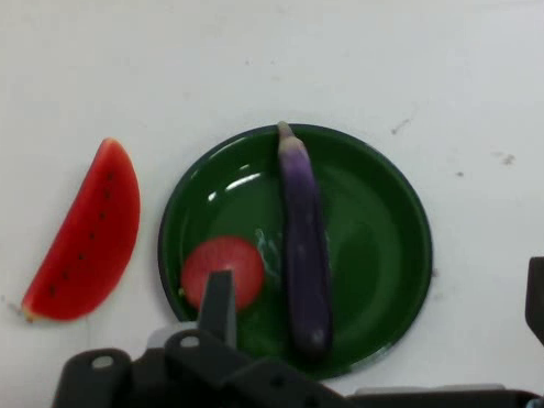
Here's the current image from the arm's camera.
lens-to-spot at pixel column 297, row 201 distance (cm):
52.7
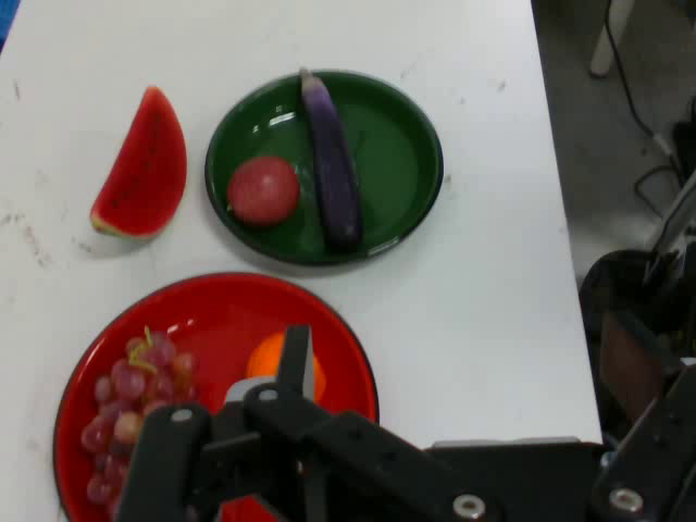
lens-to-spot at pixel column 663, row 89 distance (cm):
148.9
